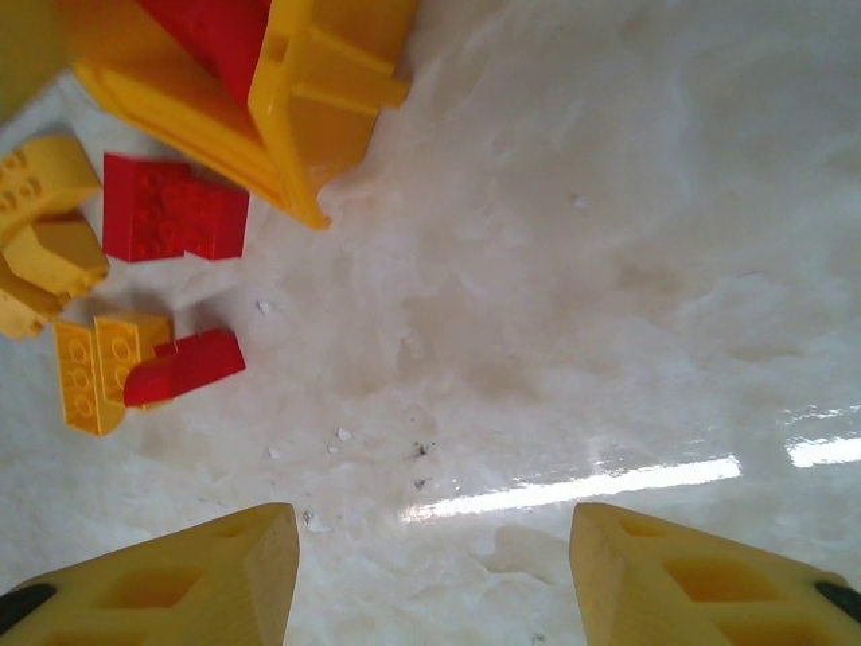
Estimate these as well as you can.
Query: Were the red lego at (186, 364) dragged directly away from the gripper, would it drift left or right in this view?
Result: Left.
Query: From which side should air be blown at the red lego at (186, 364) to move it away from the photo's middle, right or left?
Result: Right.
